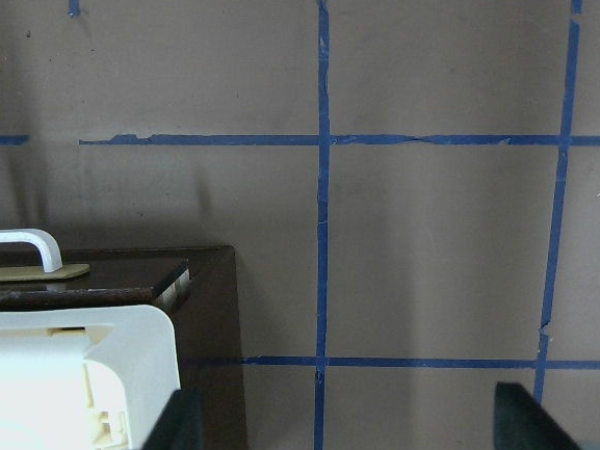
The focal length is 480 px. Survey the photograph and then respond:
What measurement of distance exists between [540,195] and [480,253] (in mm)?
82

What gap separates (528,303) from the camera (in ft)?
1.653

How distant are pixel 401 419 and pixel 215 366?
0.240 metres

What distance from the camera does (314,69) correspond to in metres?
0.469

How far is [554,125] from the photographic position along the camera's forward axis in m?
0.467

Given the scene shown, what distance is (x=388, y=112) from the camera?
47.3 cm

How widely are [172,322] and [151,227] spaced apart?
0.737 feet

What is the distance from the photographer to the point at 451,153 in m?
0.478

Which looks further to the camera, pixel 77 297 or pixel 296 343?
pixel 296 343

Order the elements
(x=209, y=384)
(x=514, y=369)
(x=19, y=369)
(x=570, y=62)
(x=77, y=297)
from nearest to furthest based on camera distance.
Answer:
1. (x=19, y=369)
2. (x=77, y=297)
3. (x=209, y=384)
4. (x=570, y=62)
5. (x=514, y=369)

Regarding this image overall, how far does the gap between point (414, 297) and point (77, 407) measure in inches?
13.98

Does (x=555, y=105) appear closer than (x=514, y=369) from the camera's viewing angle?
Yes

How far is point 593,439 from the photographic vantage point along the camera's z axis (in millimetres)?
531

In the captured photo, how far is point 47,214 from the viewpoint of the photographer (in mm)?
512

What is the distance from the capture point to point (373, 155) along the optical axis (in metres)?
0.482

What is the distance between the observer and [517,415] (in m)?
0.128

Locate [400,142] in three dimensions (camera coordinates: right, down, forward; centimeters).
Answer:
(10.1, -8.2, 47.8)

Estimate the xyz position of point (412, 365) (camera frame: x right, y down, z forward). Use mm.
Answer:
(123, 154, 525)

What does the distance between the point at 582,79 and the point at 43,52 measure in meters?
0.531

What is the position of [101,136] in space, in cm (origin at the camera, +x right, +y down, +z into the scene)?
(-20.2, -9.0, 49.3)

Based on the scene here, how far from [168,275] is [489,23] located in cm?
37.3

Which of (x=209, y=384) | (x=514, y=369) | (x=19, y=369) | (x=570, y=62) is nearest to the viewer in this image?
(x=19, y=369)

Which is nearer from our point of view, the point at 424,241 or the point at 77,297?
the point at 77,297
